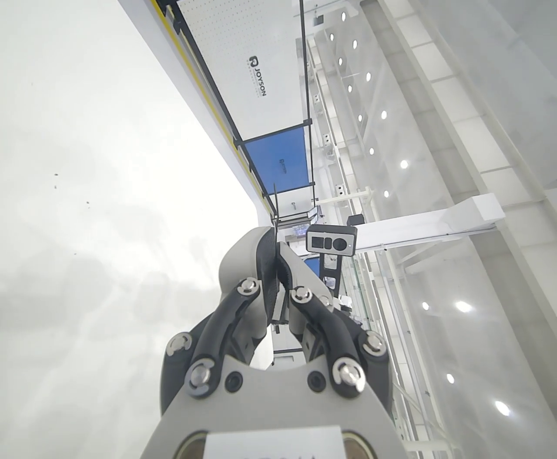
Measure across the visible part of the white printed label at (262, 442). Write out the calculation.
Physical span ≈ 3.3 cm
Endpoints: (206, 442), (342, 442)
Span in the image = 342 − 206 = 136 px
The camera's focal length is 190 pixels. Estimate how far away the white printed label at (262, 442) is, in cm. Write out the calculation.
Distance = focal length × physical span / span in the image = 190 × 3.3 / 136 = 4.6 cm
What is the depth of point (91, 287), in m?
0.171
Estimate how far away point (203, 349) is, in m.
0.066
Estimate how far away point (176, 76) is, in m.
1.269
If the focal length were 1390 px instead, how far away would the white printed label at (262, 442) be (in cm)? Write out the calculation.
Distance = focal length × physical span / span in the image = 1390 × 3.3 / 136 = 33.7 cm
